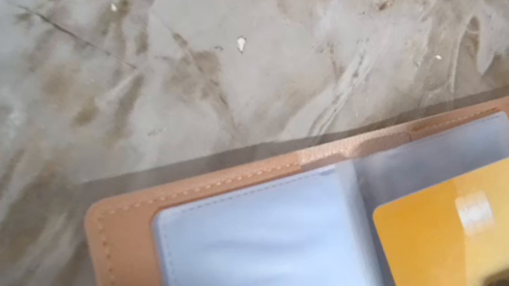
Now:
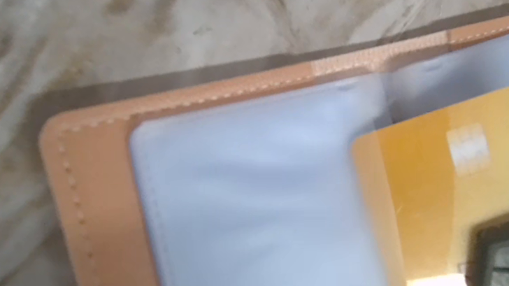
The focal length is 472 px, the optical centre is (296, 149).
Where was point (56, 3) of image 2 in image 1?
[32, 121]
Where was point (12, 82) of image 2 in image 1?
out of view
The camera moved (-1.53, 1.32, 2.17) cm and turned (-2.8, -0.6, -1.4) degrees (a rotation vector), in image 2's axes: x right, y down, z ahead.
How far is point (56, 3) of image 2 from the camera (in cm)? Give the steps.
Same point in image 1: (32, 121)
Lens distortion: small, but non-square pixels can throw off triangulation
Depth ≈ 9.3 cm
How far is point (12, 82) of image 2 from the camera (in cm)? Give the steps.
Same point in image 1: out of view, so can't triangulate
Depth ≈ 8.9 cm
